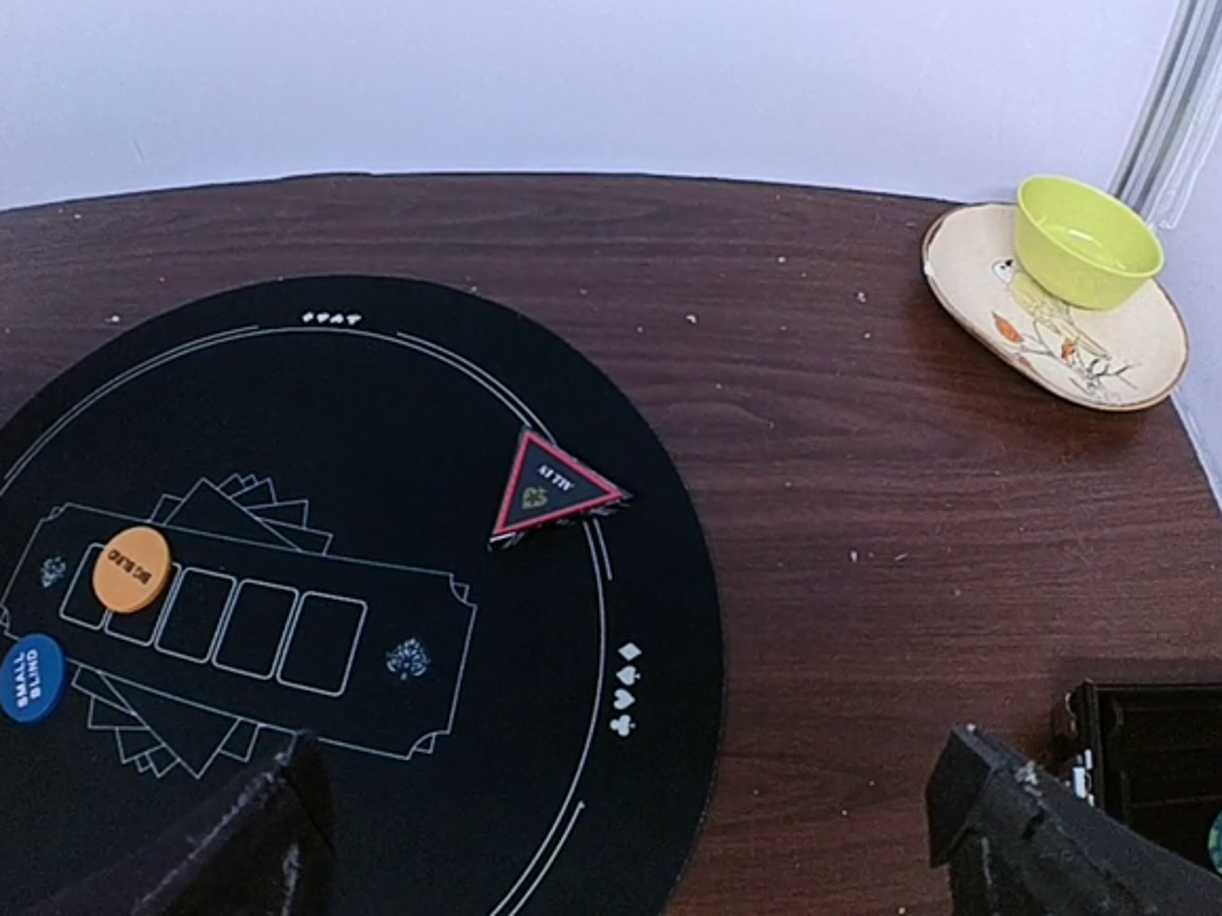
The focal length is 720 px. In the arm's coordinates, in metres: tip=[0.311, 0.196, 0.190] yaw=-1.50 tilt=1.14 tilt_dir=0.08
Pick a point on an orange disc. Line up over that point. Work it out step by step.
Orange disc: at (131, 573)
Going straight down, the gripper lands at: (647, 876)
Offset right in the picture ≈ -0.259 m
Offset up in the picture ≈ 0.114 m
Picture right, in the arm's axes = (cos(yaw), sin(yaw)) = (cos(-1.50), sin(-1.50)) = (0.071, -0.997)
Picture up, in the arm's axes = (-sin(yaw), cos(yaw)) = (0.997, 0.071)
Move = offset right · picture right + offset up · picture up = -0.259 · (0.071, -0.997) + 0.114 · (0.997, 0.071) = (0.095, 0.266) m
Goal = tip + move = (0.311, 0.196) + (0.095, 0.266) = (0.406, 0.462) m
Length of the move = √(0.095² + 0.266²) = 0.282 m
Lined up before the move (within 0.02 m)? 0.282 ≥ 0.02, so no
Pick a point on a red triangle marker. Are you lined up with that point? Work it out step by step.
Red triangle marker: at (554, 488)
Going straight down, the gripper lands at: (647, 876)
Offset right in the picture ≈ -0.041 m
Offset up in the picture ≈ 0.171 m
Picture right, in the arm's axes = (cos(yaw), sin(yaw)) = (cos(-1.50), sin(-1.50)) = (0.071, -0.997)
Picture up, in the arm's axes = (-sin(yaw), cos(yaw)) = (0.997, 0.071)
Move = offset right · picture right + offset up · picture up = -0.041 · (0.071, -0.997) + 0.171 · (0.997, 0.071) = (0.168, 0.053) m
Goal = tip + move = (0.311, 0.196) + (0.168, 0.053) = (0.479, 0.249) m
Length of the move = √(0.168² + 0.053²) = 0.176 m
Lined up (within 0.02 m)? 0.176 ≥ 0.02, so no
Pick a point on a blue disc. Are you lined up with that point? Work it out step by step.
Blue disc: at (32, 674)
Going straight down, the gripper lands at: (647, 876)
Offset right in the picture ≈ -0.305 m
Offset up in the picture ≈ 0.049 m
Picture right, in the arm's axes = (cos(yaw), sin(yaw)) = (cos(-1.50), sin(-1.50)) = (0.071, -0.997)
Picture up, in the arm's axes = (-sin(yaw), cos(yaw)) = (0.997, 0.071)
Move = offset right · picture right + offset up · picture up = -0.305 · (0.071, -0.997) + 0.049 · (0.997, 0.071) = (0.027, 0.308) m
Goal = tip + move = (0.311, 0.196) + (0.027, 0.308) = (0.338, 0.504) m
Length of the move = √(0.027² + 0.308²) = 0.309 m
Lined up (within 0.02 m)? 0.309 ≥ 0.02, so no
